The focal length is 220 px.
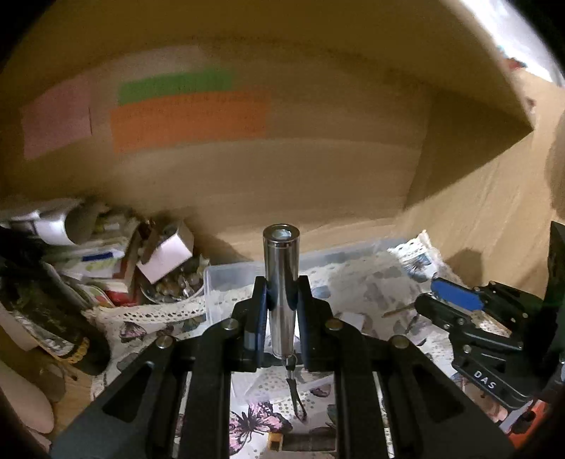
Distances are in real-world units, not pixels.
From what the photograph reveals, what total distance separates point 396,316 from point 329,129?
11.78 inches

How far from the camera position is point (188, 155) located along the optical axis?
245 mm

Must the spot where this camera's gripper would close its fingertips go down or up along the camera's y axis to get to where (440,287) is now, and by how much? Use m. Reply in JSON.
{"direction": "down", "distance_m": 0.021}

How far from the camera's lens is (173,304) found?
0.235 m

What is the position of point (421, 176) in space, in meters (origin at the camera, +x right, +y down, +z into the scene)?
(0.283, -0.106, 0.371)

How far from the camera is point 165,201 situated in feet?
0.882

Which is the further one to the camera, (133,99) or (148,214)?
(148,214)

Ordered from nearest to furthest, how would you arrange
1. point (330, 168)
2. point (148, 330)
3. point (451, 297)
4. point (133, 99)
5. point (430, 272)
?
point (451, 297)
point (133, 99)
point (148, 330)
point (330, 168)
point (430, 272)

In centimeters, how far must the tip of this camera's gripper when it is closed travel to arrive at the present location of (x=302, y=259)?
14.9

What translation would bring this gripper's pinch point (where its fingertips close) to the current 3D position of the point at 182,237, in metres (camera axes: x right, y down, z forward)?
(-0.120, -0.023, 0.109)

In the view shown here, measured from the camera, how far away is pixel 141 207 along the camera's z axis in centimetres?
25.8

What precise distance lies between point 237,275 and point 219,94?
0.225 m

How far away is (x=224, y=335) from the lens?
0.071m

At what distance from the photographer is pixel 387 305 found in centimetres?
30.1

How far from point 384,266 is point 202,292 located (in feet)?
1.016

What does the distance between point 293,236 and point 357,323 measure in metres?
0.197

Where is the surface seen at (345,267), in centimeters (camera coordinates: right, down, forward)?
(10.6, 6.7, 35.2)

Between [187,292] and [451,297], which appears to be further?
[187,292]

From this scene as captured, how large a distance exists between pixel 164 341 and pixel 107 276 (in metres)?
0.166

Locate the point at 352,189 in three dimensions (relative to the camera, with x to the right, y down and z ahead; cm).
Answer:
(12.2, -6.7, 36.4)

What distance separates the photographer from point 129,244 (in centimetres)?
19.6

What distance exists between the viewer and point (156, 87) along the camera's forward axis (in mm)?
178

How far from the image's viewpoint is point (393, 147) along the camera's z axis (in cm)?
33.4

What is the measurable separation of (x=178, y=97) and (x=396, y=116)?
330mm

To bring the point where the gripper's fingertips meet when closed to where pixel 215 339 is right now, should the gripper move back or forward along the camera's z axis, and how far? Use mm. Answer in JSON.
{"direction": "back", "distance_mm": 63}

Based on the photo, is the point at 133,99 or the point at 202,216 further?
the point at 202,216

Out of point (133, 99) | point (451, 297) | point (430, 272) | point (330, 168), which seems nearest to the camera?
point (451, 297)
